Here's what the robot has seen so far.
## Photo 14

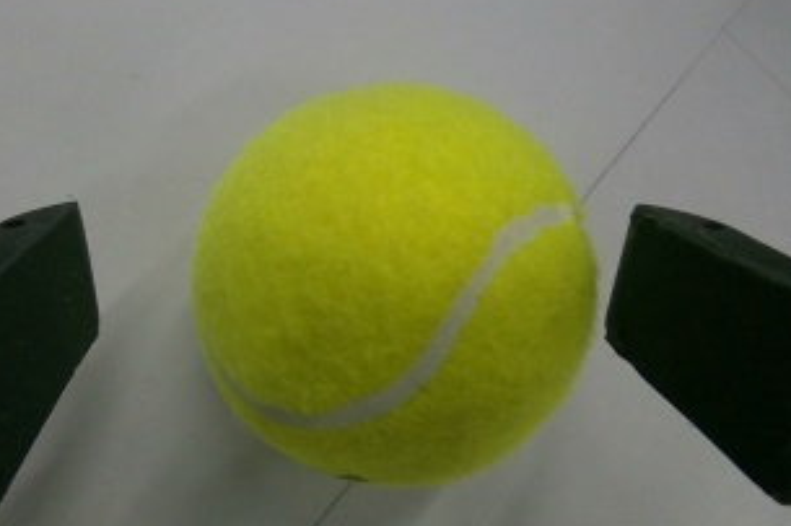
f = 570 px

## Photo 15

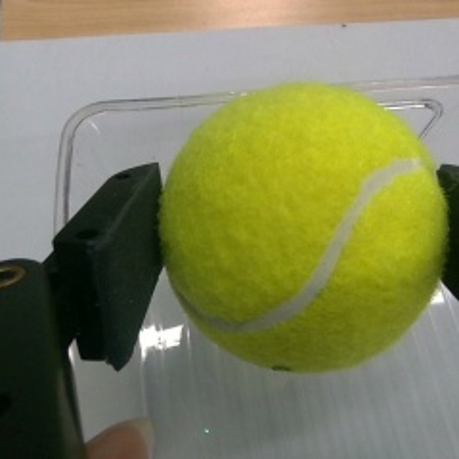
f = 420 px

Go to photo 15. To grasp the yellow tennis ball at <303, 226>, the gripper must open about 6.6 centimeters.
